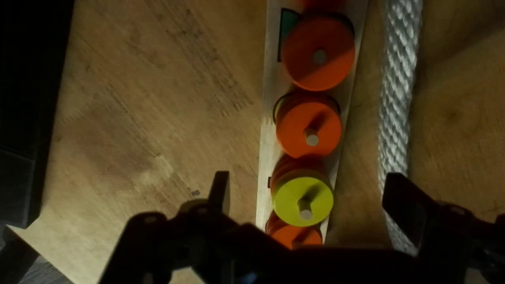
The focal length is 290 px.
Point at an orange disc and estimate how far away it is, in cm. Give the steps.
Pixel: (318, 52)
Opposite edges: (316, 17), (319, 90)
Apparent size = sqrt((319 - 316)^2 + (90 - 17)^2) = 73 px
Physical size: about 3.5 cm
Distance from the camera = focal length * physical size / apparent size = 290 * 3.5 / 73 = 13.9 cm
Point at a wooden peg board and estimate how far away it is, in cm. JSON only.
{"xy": [277, 84], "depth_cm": 17.1}
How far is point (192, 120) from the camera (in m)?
0.193
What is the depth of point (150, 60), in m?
0.177
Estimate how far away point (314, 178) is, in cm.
16.3
